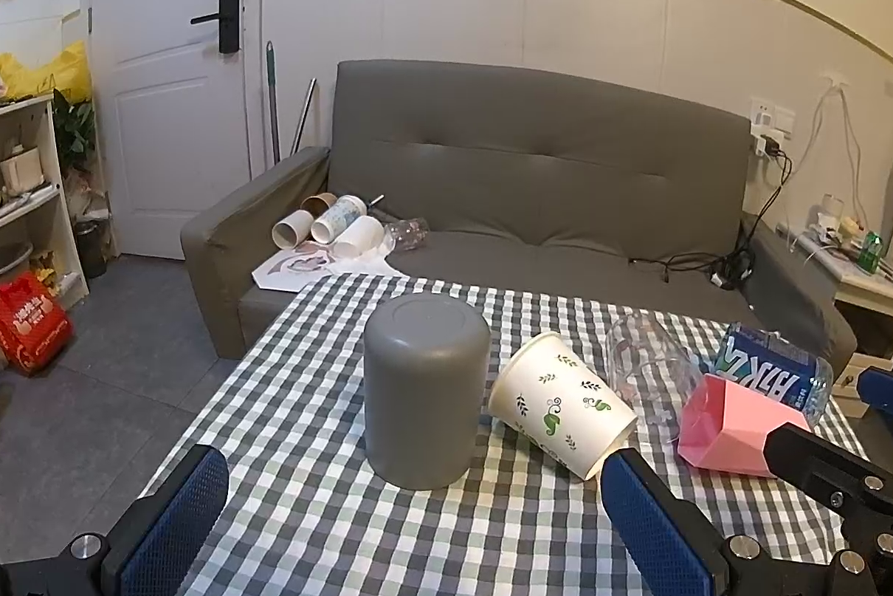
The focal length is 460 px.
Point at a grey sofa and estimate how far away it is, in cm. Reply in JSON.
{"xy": [542, 185], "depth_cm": 110.7}
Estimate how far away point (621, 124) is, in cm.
100.5
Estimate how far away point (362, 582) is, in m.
0.209
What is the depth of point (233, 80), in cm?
127.4
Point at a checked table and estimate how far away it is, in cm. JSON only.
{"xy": [401, 591], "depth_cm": 20.5}
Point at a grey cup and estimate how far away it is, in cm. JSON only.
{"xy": [427, 388], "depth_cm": 22.5}
